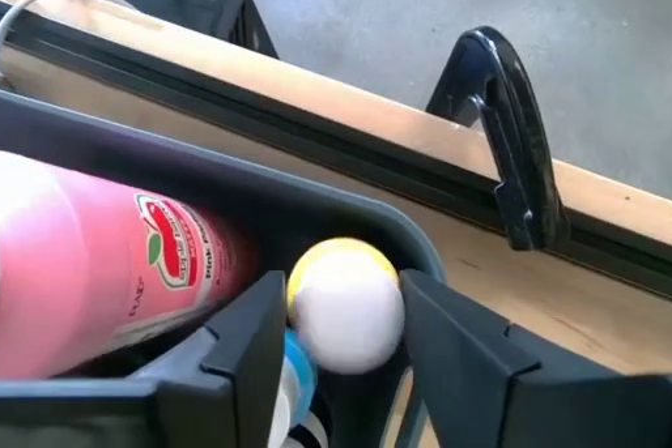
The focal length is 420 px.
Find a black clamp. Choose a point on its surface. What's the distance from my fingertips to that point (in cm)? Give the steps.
Where the fingertips would meet: at (350, 284), depth ≈ 10.9 cm
Black clamp: at (510, 133), depth ≈ 16.6 cm
Ahead = object depth - fingertip depth = 16.6 - 10.9 = 5.7 cm
Right of the fingertips ≈ 6.9 cm
Down from the fingertips ≈ -5.0 cm
Total distance = sqrt(ahead^2 + right^2 + down^2) = sqrt(5.7^2 + 6.9^2 + (-5.0)^2) = 10.3 cm
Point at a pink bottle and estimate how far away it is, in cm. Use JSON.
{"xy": [38, 278], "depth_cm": 7.7}
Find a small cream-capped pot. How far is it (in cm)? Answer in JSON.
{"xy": [343, 303], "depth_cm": 9.4}
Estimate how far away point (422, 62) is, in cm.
104.9
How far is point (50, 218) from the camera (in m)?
0.080
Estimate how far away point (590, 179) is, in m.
0.193
